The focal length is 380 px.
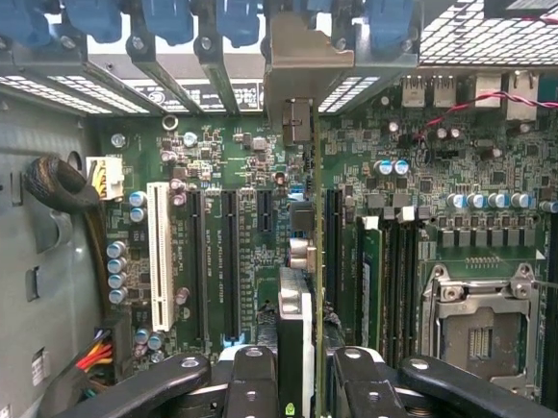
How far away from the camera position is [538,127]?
231 mm

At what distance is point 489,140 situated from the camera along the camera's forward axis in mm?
228

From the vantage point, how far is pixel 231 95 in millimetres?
171

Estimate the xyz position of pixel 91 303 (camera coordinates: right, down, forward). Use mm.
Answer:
(-109, 55, 219)

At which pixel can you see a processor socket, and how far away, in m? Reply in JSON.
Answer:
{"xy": [480, 332], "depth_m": 0.240}

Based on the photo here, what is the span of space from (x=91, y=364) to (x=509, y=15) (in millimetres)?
225

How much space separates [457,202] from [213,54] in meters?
0.172

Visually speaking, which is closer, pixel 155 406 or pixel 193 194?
pixel 155 406

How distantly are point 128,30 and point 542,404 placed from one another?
0.313 m

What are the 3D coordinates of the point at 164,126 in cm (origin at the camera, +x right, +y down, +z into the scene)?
(-6.6, -4.8, 21.9)

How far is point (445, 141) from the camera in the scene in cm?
22.8

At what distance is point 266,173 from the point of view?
0.743ft

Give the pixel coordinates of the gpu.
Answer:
[314,258]

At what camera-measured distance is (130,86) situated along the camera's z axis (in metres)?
0.152

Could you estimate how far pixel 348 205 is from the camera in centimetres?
23.0

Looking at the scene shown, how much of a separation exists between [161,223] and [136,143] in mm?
50

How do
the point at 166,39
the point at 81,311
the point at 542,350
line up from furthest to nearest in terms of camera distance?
the point at 542,350
the point at 81,311
the point at 166,39

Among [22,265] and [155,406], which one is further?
[22,265]

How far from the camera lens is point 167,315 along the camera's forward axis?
8.54 inches
